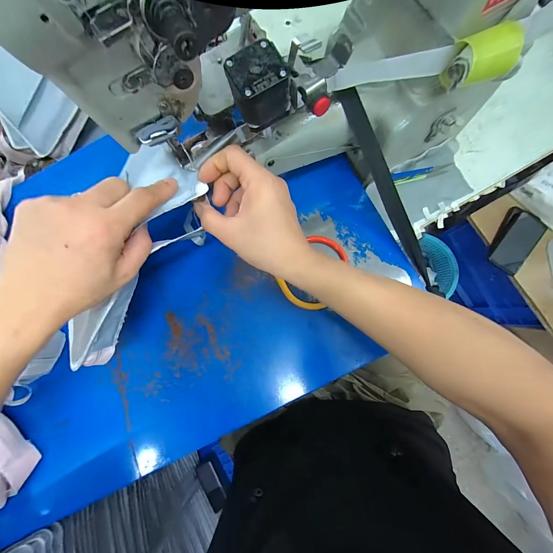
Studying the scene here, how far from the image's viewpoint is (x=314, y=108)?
223mm

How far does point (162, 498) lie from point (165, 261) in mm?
585

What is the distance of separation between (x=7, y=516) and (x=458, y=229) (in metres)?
1.193

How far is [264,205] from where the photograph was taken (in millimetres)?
240

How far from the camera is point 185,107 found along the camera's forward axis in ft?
0.687

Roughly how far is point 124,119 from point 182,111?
1.76 inches

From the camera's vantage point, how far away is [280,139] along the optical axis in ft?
0.998

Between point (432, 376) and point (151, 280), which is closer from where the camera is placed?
point (432, 376)

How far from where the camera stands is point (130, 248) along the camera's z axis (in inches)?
9.51

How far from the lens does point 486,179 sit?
1.448 feet

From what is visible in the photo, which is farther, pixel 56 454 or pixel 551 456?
pixel 56 454

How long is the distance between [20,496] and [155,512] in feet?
0.928

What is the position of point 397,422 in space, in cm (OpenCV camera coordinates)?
(20.4, 24.6, 43.7)

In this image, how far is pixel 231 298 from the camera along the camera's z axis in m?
0.402

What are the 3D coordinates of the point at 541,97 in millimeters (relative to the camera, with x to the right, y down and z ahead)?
(450, -304, 439)

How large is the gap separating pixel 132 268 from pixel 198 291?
164mm

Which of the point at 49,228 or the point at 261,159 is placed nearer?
the point at 49,228

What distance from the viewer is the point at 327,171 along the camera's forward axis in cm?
46.1

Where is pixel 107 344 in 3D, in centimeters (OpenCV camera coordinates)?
(-20.5, 8.3, 31.5)

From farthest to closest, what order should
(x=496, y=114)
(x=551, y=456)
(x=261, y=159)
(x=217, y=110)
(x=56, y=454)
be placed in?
(x=496, y=114), (x=56, y=454), (x=261, y=159), (x=217, y=110), (x=551, y=456)

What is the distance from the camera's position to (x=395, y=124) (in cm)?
31.7

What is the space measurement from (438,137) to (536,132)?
20.6 cm

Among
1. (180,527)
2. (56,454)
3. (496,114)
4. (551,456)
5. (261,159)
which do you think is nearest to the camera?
(551,456)
